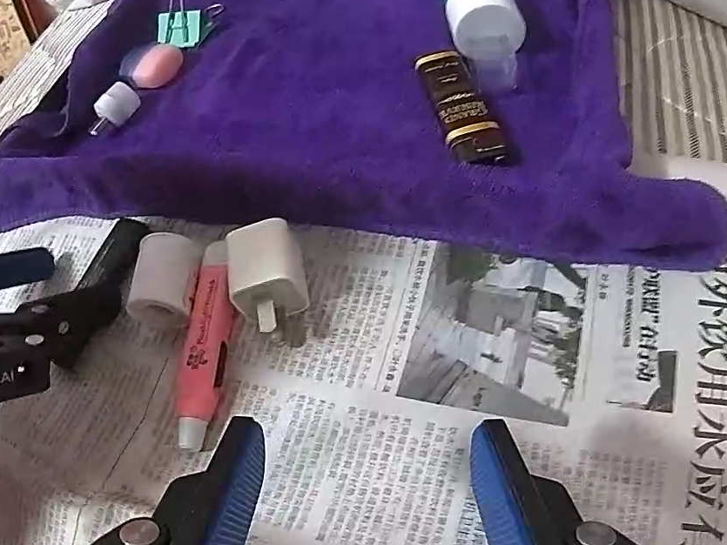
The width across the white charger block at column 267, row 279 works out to 2.8cm.
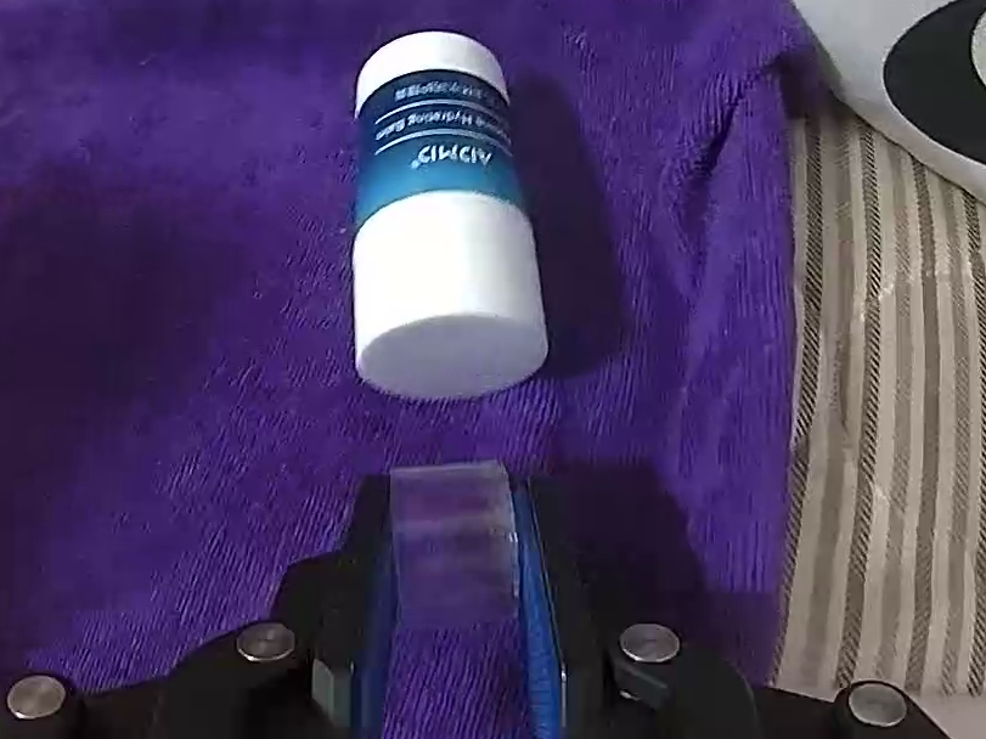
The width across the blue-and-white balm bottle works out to 3.3cm.
